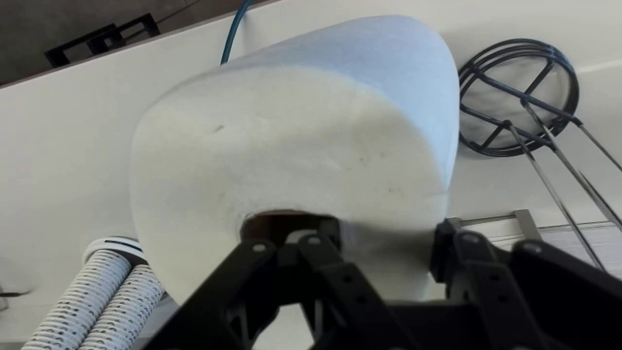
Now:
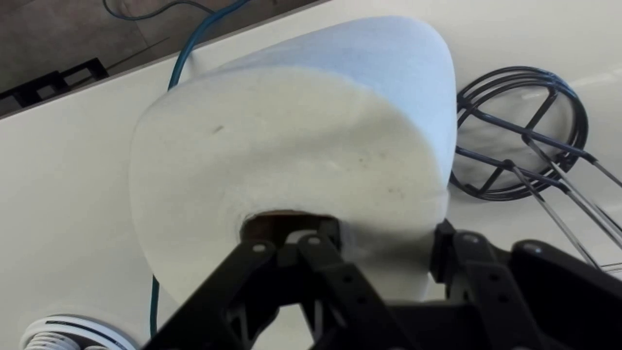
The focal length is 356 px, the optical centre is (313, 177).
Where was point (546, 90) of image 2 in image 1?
[545, 60]
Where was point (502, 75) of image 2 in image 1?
[508, 45]
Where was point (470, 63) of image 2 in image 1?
[479, 35]
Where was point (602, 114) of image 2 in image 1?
[594, 85]
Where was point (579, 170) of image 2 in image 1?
[568, 134]
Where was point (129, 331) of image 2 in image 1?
hidden
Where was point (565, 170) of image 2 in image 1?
[556, 134]
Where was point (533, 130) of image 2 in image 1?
[531, 95]
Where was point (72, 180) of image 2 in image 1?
[136, 119]
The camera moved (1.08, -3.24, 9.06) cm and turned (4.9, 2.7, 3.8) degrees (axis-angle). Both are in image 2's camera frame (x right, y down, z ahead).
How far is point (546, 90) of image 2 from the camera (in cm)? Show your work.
Same point in image 1: (545, 60)
Lens distortion: small
Corrected for the turn = (545, 60) rotated by (-4.9, -2.7, -3.8) degrees = (510, 82)
Parallax in x = 510 − 546 = -36 px
Pixels from centre = 510 − 313 = 197 px
Depth = (focal length × move right − pixels from centre × move ahead) ÷ parallax = (356 × 1.08 − 197 × 9.06) ÷ (-36) = (384.48 − 1784.82) ÷ (-36) = -1400.34 ÷ (-36) = 38.9 cm
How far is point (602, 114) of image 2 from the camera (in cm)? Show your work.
Same point in image 1: (594, 85)
Lens distortion: small
Corrected for the turn = (594, 85) rotated by (-4.9, -2.7, -3.8) degrees = (557, 103)
Parallax in x = 557 − 602 = -45 px
Pixels from centre = 557 − 313 = 244 px
Depth = (focal length × move right − pixels from centre × move ahead) ÷ parallax = (356 × 1.08 − 244 × 9.06) ÷ (-45) = (384.48 − 2210.64) ÷ (-45) = -1826.16 ÷ (-45) = 40.6 cm
